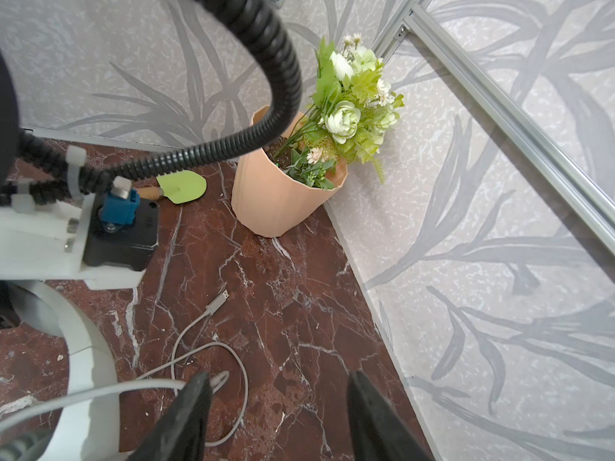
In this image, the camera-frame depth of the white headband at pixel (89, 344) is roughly 12.0 cm.
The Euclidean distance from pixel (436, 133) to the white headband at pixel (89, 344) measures 60.4 cm.
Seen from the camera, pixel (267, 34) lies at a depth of 6.1 cm.
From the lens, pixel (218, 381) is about 37.4 cm away.
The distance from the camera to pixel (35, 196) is 9.5 cm.
